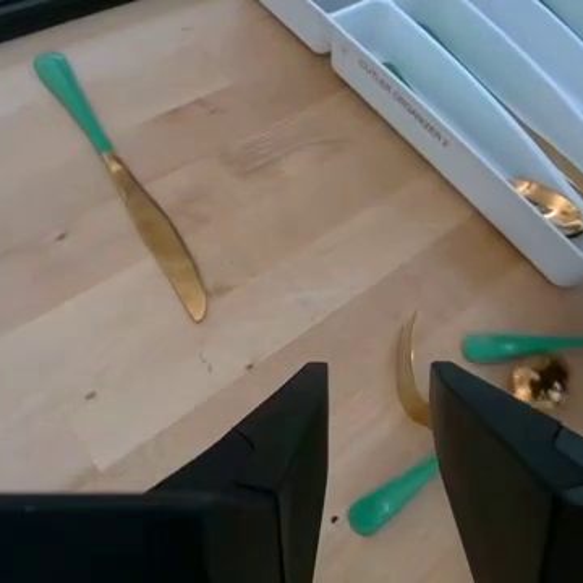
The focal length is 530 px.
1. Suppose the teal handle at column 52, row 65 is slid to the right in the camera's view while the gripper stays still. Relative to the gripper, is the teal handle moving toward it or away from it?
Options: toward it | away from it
toward it
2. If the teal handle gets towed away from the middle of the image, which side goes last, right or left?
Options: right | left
right
